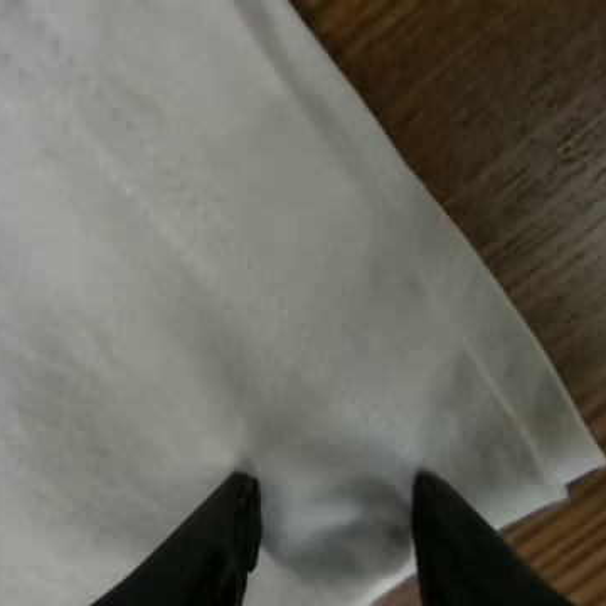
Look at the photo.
Input: Measure the sideways offset of the white cloth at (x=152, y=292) from the jaws. I need it in mm. No need to be exact.
Output: 28 left
